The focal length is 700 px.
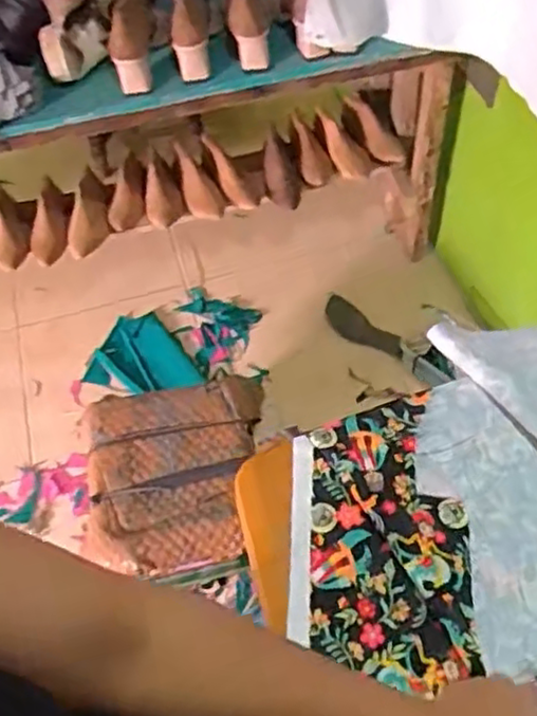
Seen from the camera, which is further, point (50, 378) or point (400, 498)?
point (50, 378)

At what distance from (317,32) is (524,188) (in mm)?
605

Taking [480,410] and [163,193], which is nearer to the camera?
[480,410]

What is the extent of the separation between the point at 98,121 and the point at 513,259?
3.151 ft

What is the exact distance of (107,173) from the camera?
2.090 metres

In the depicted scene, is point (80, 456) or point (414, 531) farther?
point (80, 456)

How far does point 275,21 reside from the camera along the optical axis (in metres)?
1.289

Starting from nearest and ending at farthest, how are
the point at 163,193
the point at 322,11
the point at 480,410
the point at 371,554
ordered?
the point at 371,554 → the point at 480,410 → the point at 322,11 → the point at 163,193

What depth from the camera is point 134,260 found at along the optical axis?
1.815m

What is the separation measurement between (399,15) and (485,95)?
23.7 cm

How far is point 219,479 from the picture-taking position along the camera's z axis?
1.151m

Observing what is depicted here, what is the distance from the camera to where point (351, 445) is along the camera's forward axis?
0.657 metres

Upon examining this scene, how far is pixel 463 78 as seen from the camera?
1321 millimetres

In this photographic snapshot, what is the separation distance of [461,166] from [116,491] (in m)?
0.981

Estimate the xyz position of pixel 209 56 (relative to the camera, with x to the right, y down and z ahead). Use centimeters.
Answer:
(-9.6, -51.1, 119.5)

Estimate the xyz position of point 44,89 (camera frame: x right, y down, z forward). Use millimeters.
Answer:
(-369, -449, 1202)

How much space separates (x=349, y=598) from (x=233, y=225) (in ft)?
4.508

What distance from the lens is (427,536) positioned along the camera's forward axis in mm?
599

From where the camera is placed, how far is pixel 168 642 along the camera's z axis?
0.368 metres

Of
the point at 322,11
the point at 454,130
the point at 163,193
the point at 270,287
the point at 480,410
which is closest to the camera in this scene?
the point at 480,410

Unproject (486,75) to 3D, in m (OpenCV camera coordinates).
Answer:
(0.420, -0.541, 1.306)

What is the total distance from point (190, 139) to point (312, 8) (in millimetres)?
959

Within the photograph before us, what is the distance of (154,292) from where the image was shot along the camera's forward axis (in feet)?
5.934
